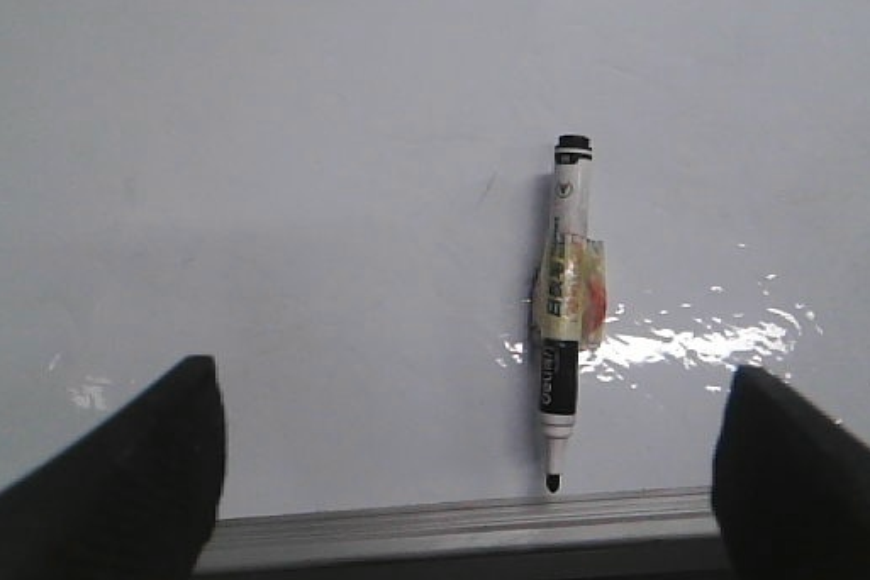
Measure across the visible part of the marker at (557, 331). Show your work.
Actual size ≈ 13.0 cm
Opposite edges: (546, 470), (573, 137)
Size in pixels = √((573 − 546)² + (470 − 137)²) = 334 px
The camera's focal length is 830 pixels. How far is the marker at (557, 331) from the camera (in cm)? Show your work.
Depth = focal length × actual size / size in pixels = 830 × 13.0 / 334 = 32.3 cm
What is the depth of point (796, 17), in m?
0.369
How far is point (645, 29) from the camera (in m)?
0.367
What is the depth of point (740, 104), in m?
0.363
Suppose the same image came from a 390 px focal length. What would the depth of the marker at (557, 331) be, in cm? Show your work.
Depth = focal length × actual size / size in pixels = 390 × 13.0 / 334 = 15.2 cm
